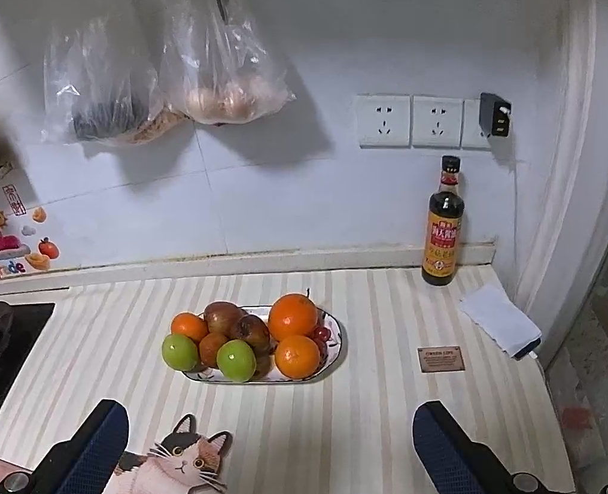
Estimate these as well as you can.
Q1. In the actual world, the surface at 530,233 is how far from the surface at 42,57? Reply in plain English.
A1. Roughly 939mm in a straight line.

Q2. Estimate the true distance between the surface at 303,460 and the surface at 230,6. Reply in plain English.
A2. Roughly 612mm in a straight line.

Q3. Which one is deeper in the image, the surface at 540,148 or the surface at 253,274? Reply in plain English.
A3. The surface at 253,274 is more distant.

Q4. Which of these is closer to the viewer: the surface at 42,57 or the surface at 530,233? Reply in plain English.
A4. It's the surface at 42,57.

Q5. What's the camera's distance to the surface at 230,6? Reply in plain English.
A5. 412mm from the camera.

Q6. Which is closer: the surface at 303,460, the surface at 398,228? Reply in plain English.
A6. Going with the surface at 303,460.

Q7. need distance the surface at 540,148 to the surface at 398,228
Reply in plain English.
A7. approx 323mm

